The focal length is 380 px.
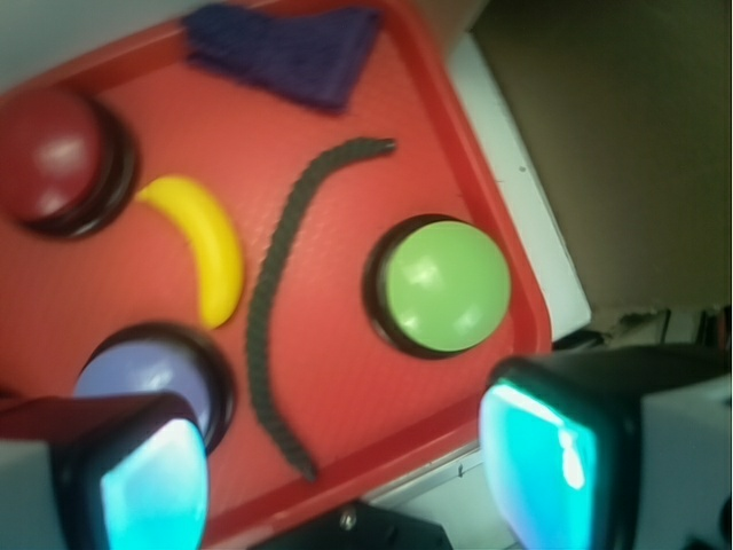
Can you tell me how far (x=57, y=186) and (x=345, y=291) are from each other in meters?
0.166

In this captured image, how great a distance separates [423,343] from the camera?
0.666 ft

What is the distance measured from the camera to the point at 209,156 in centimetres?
22.4

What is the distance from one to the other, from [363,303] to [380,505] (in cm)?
12.8

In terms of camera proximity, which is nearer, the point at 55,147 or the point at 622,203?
the point at 55,147

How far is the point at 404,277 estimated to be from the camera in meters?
0.204

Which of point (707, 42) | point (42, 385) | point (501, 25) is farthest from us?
point (501, 25)

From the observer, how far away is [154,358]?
19.1 cm

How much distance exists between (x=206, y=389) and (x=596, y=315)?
261mm

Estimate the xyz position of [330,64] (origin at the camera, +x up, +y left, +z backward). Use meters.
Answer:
(0.131, 0.011, -0.225)

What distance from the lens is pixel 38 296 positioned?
0.677 feet

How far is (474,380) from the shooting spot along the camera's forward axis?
0.243m

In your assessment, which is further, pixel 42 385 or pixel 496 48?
pixel 496 48

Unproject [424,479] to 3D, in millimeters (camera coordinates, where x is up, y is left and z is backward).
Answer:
(-127, -49, -236)

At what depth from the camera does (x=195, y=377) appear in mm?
194

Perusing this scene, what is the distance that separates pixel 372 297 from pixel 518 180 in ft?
0.453

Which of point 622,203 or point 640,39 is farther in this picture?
point 622,203

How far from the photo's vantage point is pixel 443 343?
0.204m

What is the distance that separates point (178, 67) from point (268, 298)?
0.154m

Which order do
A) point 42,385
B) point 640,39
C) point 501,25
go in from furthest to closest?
point 501,25
point 42,385
point 640,39

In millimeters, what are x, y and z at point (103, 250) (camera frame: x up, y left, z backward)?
(18, 142, -213)

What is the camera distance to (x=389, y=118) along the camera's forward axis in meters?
0.243

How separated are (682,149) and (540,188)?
98 mm
